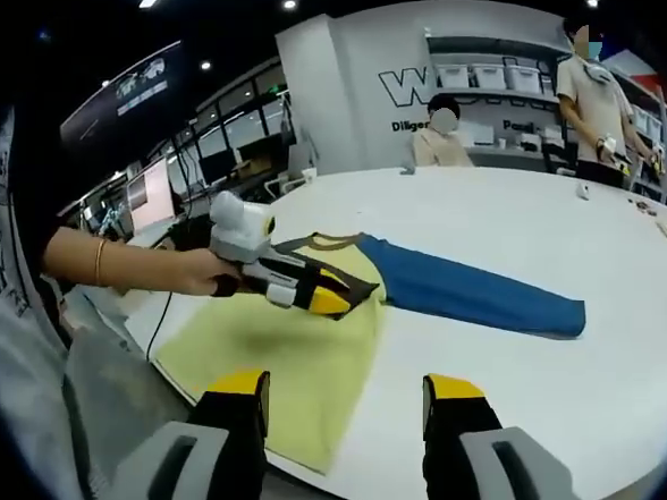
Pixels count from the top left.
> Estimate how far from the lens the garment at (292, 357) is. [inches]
11.2 inches
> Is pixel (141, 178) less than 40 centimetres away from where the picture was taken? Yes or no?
no
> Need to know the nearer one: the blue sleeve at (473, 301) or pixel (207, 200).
the blue sleeve at (473, 301)
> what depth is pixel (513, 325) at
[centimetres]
23.1 centimetres
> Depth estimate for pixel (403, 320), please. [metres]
0.301 metres
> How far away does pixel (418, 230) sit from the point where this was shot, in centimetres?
51.0 centimetres
